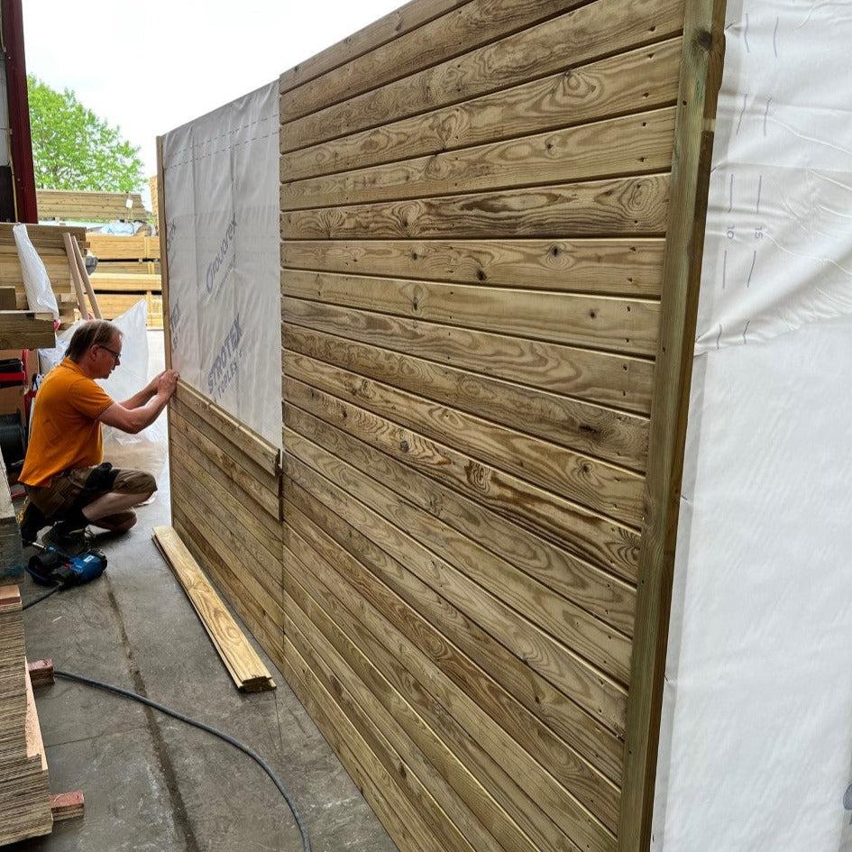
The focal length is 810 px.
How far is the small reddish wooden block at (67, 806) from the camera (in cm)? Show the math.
Endpoints: (50, 806), (84, 806)
Real size ~ 13.1 cm
Size in pixels = 84 - 50 = 34 px
Distance = focal length * real size / size in pixels = 810 * 13.1 / 34 = 312.1 cm
